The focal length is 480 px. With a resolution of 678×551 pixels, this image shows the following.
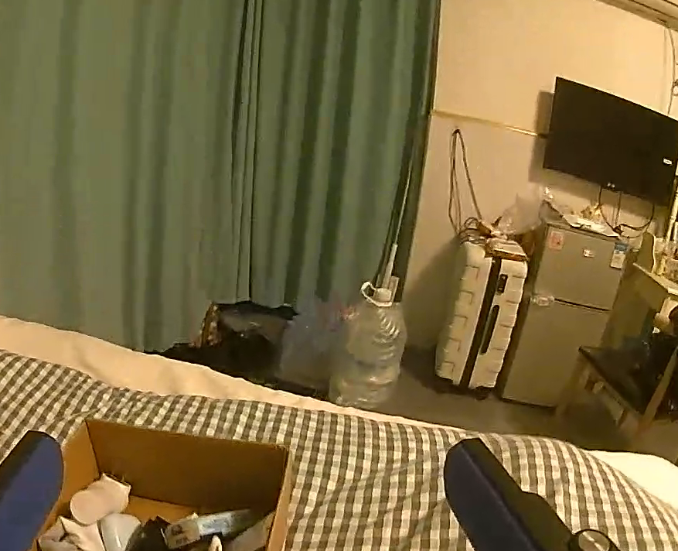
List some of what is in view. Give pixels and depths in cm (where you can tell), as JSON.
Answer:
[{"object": "large water jug", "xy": [369, 355]}, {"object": "white suitcase", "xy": [477, 324], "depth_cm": 192.2}, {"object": "small fridge", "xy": [558, 309], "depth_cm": 187.2}]

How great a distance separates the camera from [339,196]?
2.339 m

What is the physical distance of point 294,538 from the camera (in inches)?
17.69

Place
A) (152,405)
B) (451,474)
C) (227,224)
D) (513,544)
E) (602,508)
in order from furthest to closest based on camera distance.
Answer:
1. (227,224)
2. (152,405)
3. (602,508)
4. (451,474)
5. (513,544)

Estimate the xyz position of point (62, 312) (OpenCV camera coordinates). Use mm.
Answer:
(-778, 99, 1186)

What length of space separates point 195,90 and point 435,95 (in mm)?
1090

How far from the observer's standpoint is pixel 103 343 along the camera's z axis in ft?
2.755

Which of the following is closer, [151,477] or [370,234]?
[151,477]

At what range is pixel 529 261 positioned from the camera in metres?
1.917

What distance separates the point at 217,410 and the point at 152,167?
1199 millimetres

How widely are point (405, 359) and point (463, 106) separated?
122.6 cm

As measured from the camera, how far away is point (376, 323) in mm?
1759

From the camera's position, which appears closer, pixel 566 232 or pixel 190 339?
pixel 566 232

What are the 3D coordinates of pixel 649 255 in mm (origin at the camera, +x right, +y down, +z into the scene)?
(1523, -115, 1959)

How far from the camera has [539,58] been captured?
1.966m

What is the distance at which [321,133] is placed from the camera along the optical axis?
225.2cm

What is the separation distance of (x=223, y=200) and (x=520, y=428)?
1.715m

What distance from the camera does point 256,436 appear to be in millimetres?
566
